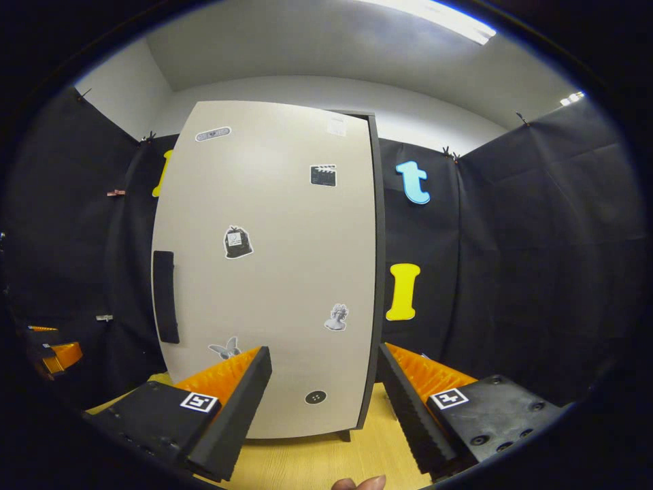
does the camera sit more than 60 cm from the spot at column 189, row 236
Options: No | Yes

No

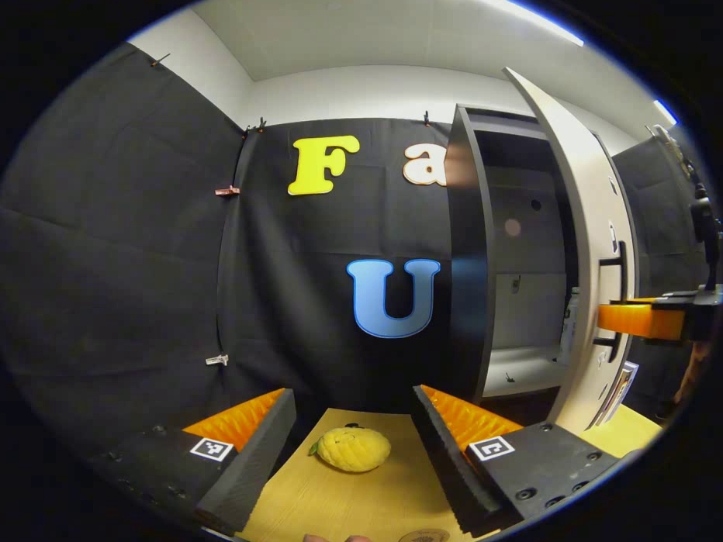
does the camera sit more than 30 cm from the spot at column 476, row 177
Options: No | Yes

Yes

